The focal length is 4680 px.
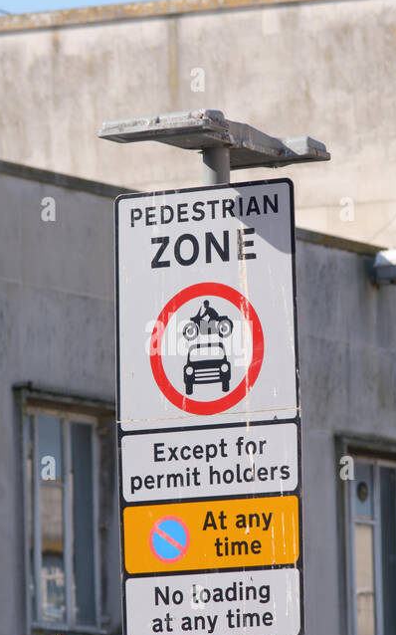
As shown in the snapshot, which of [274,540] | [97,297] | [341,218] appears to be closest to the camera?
[274,540]

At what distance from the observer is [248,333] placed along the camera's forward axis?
16282mm

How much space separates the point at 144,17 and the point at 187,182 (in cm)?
378

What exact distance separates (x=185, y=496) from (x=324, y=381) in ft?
119

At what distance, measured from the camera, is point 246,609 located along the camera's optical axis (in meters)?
16.0

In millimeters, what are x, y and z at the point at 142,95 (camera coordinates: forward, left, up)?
(67742, 799, 3216)

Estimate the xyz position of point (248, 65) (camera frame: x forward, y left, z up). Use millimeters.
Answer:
(67310, -722, 3624)

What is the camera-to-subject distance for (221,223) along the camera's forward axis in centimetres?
1663

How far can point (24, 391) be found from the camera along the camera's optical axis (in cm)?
4449

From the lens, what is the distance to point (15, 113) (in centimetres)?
6893

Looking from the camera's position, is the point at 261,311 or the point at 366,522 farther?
the point at 366,522

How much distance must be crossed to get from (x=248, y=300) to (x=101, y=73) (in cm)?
5207

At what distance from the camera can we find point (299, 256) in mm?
52140

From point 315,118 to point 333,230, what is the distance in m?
1.69

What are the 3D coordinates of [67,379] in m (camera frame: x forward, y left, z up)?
(45.65, 1.28, -0.61)

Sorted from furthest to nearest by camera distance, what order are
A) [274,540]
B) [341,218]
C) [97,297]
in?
[341,218] > [97,297] > [274,540]

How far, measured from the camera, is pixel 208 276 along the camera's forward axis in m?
16.6

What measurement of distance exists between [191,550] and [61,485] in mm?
29282

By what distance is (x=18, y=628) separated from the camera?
43931 millimetres

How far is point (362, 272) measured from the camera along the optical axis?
54.6 meters

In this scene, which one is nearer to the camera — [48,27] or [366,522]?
[366,522]

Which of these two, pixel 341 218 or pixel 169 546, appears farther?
pixel 341 218

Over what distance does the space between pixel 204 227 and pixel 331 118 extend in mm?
49796
